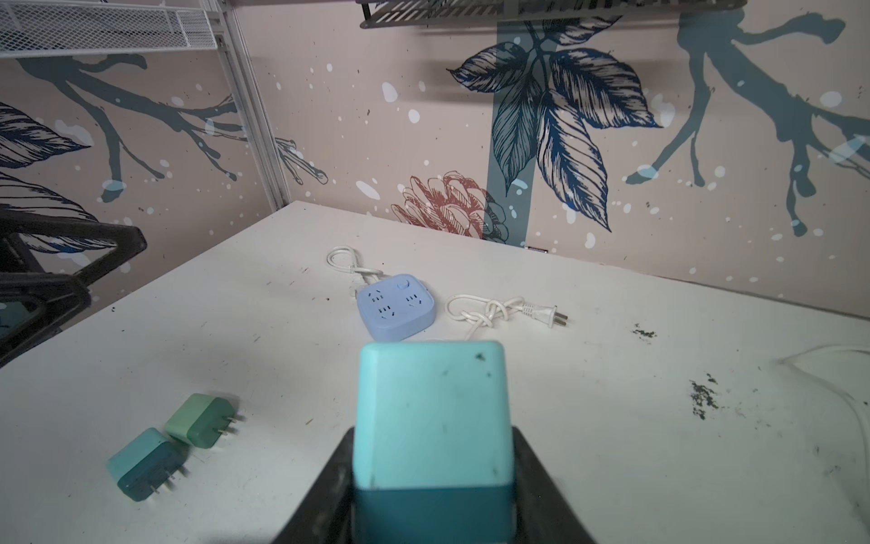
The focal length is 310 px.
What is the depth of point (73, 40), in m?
0.434
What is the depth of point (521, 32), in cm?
45.5
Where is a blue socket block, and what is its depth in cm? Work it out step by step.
Location: (397, 304)
Edges: (364, 321), (429, 293)
Apparent span = sqrt((429 - 364)^2 + (321 - 293)^2) = 71 px
Physical span: about 9.9 cm
Distance = focal length * physical span / apparent span = 310 * 9.9 / 71 = 43.2 cm
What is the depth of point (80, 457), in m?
0.310
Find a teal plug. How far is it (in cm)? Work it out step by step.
Location: (143, 465)
Edges: (127, 444), (162, 484)
Apparent span = sqrt((162 - 127)^2 + (484 - 444)^2) = 53 px
Physical span: about 4.8 cm
Distance = focal length * physical span / apparent span = 310 * 4.8 / 53 = 28.1 cm
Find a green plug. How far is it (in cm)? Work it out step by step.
Location: (197, 424)
Edges: (182, 405), (220, 435)
Apparent span = sqrt((220 - 182)^2 + (435 - 405)^2) = 48 px
Physical span: about 5.1 cm
Distance = focal length * physical span / apparent span = 310 * 5.1 / 48 = 32.9 cm
